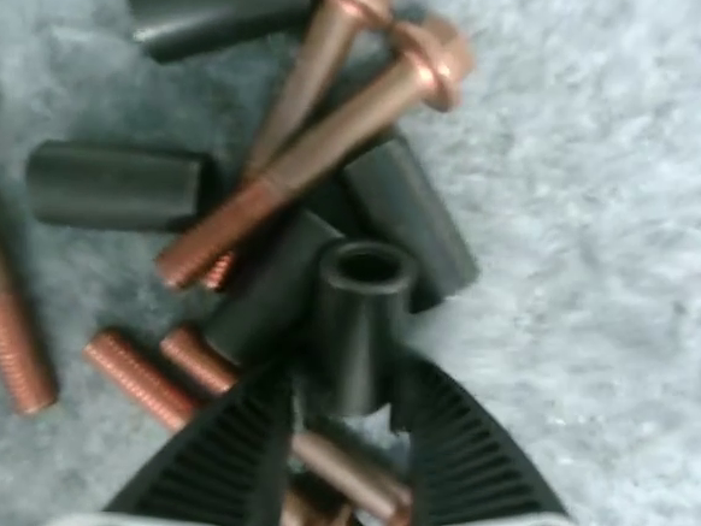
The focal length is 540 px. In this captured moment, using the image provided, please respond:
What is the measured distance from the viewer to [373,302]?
0.311 feet

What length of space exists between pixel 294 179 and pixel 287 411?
0.045 meters

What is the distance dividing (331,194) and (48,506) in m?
0.096

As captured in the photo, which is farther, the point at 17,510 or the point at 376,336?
the point at 17,510

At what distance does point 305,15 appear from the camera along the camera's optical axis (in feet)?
0.347

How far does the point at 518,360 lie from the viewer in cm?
12.0

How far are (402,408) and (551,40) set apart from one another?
8.3cm

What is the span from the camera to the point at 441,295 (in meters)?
0.107

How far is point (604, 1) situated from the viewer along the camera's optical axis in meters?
0.114

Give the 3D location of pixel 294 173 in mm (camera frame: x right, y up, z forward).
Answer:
(-11, 17, 104)

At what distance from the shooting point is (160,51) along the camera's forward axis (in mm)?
106

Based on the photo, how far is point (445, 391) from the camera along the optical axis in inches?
4.18

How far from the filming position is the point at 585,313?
11.9cm

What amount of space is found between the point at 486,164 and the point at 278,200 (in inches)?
1.81

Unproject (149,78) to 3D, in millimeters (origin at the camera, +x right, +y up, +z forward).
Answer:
(-42, 39, 117)

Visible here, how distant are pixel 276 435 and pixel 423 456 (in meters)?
0.027

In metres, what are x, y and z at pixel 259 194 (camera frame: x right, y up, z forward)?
(-0.017, 0.013, 0.104)

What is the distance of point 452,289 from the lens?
0.107 metres

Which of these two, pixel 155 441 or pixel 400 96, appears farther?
pixel 155 441

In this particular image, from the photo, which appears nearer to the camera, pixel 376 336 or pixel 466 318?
pixel 376 336

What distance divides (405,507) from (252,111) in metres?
0.090
